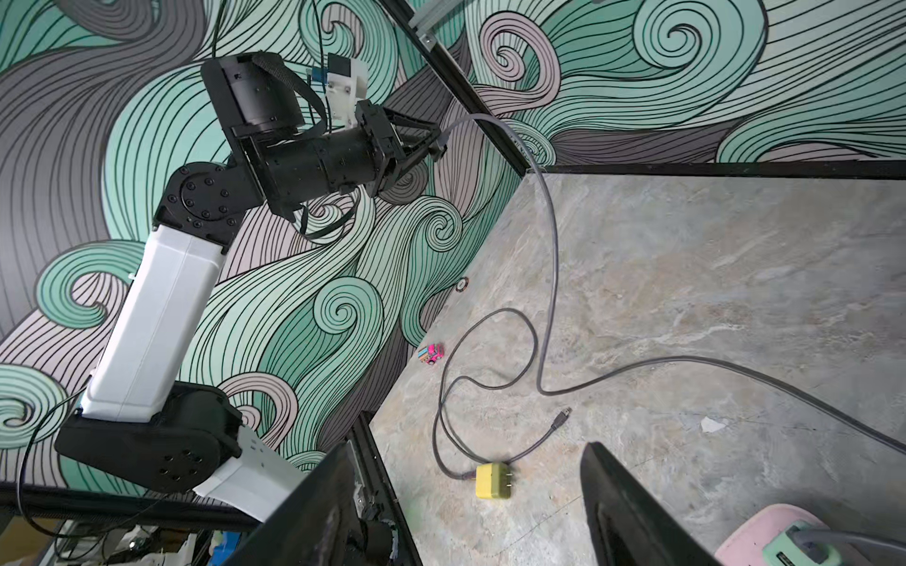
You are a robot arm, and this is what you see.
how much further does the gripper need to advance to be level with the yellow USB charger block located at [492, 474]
23.0 centimeters.
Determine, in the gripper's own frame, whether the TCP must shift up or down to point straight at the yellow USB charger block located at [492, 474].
Down.
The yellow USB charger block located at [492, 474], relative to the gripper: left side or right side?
Right.
